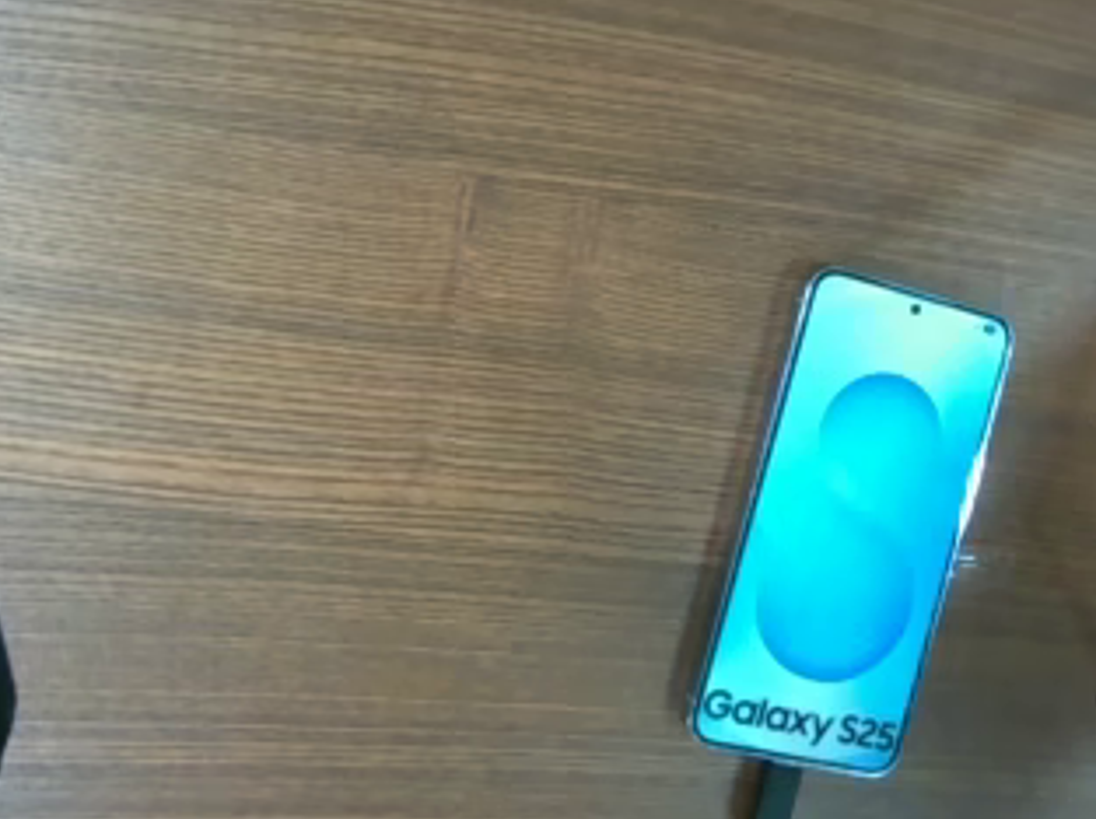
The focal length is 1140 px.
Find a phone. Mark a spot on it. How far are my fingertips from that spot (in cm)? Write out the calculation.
Where the fingertips would meet: at (558, 650), depth ≈ 9.5 cm
Phone: at (891, 390), depth ≈ 34.1 cm
Ahead = object depth - fingertip depth = 34.1 - 9.5 = 24.6 cm
Right of the fingertips ≈ 9.7 cm
Down from the fingertips ≈ 0.9 cm
Total distance = √(ahead² + right² + down²) = √(24.6² + 9.7² + 0.9²) = 26.5 cm
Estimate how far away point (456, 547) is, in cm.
32.1
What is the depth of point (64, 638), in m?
0.297
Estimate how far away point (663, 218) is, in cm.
33.2
